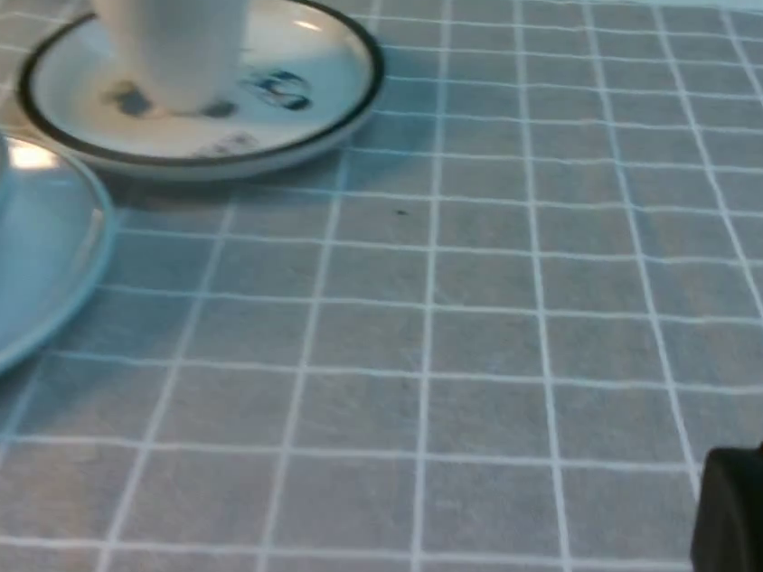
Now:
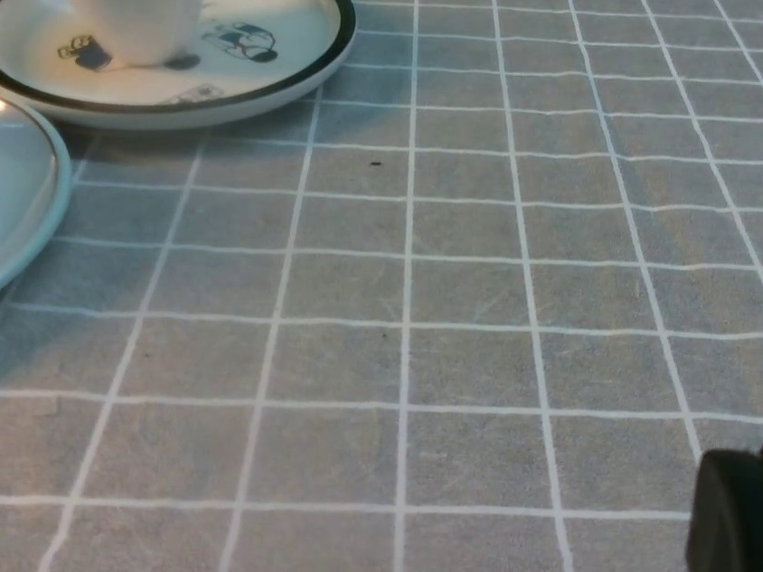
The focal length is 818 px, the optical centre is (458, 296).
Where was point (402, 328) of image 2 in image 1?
[422, 378]
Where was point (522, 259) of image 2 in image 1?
[537, 310]
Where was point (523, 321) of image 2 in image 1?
[537, 372]
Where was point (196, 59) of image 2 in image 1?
[233, 107]
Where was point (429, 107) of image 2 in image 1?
[454, 156]
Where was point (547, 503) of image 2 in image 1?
[556, 552]
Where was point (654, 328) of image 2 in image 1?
[662, 380]
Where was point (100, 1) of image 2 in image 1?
[143, 56]
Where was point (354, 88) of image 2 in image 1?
[382, 135]
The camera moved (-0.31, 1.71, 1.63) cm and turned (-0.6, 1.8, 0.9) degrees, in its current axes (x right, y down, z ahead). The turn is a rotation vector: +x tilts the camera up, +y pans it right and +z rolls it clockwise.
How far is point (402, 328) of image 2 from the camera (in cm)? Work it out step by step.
In image 1: (422, 378)
Lens distortion: small
Corrected for the turn = (422, 378) rotated by (0.6, -1.8, -0.9) degrees = (397, 370)
Disparity in y = 370 − 328 = 42 px
Pixels from centre = 370 − 296 = 74 px
Depth = (focal length × move down − pixels from centre × move ahead) / disparity = (818 × 1.71 − 74 × 1.63) / 42 = (1398.78 − 120.62) / 42 = 1278.16 / 42 = 30.4 cm
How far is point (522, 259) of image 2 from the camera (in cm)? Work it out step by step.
In image 1: (537, 310)
Lens distortion: small
Corrected for the turn = (537, 310) rotated by (0.6, -1.8, -0.9) degrees = (511, 300)
Disparity in y = 300 − 259 = 41 px
Pixels from centre = 300 − 296 = 4 px
Depth = (focal length × move down − pixels from centre × move ahead) / disparity = (818 × 1.71 − 4 × 1.63) / 41 = (1398.78 − 6.52) / 41 = 1392.26 / 41 = 34.0 cm
